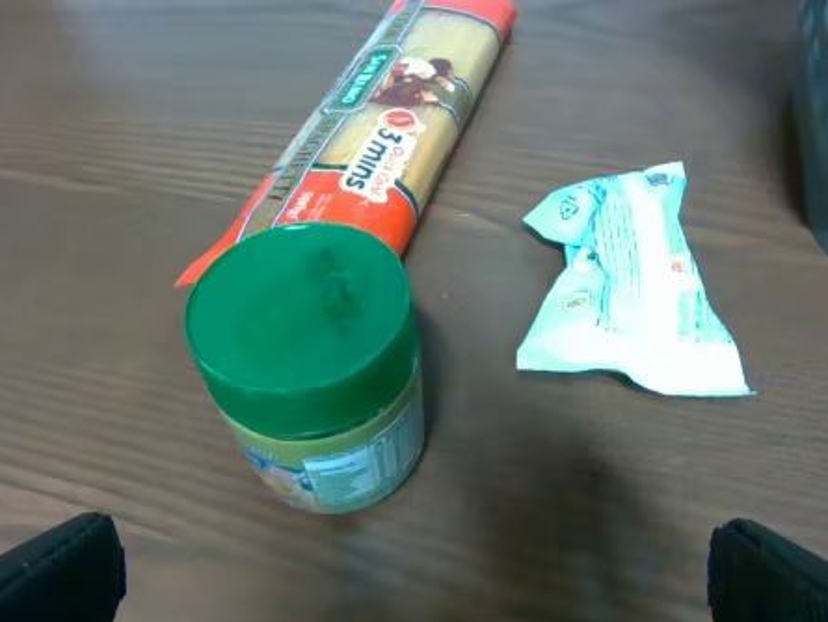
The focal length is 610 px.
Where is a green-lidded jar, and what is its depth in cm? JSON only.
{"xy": [300, 308], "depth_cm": 17.1}
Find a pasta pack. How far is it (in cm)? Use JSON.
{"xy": [358, 168], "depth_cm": 28.8}
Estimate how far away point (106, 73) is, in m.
0.437
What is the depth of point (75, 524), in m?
0.087
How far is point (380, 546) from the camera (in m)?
0.210
